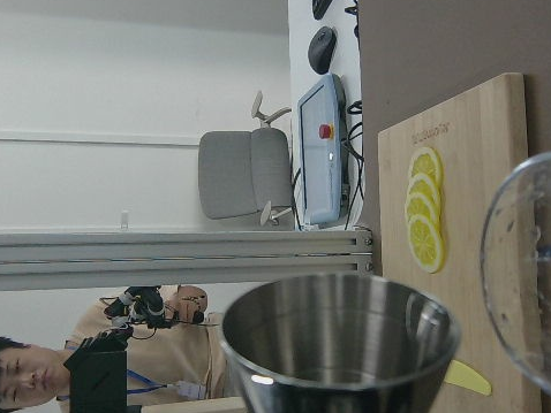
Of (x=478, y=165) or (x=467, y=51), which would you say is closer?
(x=478, y=165)

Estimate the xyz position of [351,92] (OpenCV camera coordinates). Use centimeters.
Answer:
(14.8, -22.3, 104.5)

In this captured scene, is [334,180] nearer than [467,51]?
No

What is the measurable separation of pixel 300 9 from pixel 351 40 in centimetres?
38.1

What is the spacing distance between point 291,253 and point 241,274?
67 millimetres

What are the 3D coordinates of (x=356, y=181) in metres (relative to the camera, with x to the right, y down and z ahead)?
(0.155, -0.048, 1.018)

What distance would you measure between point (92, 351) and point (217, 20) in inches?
80.12

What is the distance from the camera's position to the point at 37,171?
2.461 metres

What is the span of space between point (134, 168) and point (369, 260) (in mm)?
2060

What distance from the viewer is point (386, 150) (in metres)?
0.626

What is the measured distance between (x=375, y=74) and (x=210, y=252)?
0.312 m

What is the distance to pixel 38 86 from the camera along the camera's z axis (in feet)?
8.225

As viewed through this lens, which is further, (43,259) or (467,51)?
(43,259)

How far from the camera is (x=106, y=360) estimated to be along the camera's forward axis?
1198mm

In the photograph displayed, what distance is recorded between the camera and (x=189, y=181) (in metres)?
2.633

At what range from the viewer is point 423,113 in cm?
54.4

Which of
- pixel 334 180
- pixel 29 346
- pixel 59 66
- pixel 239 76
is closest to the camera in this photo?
pixel 334 180

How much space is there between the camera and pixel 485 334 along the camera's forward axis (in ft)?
1.465

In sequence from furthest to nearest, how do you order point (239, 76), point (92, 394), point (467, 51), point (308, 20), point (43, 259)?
point (239, 76) → point (308, 20) → point (92, 394) → point (43, 259) → point (467, 51)

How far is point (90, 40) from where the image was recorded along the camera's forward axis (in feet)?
8.516

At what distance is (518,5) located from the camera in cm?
43.1

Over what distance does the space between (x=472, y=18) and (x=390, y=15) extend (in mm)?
177

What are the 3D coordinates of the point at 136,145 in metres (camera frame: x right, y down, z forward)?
(-0.664, -0.293, 2.587)
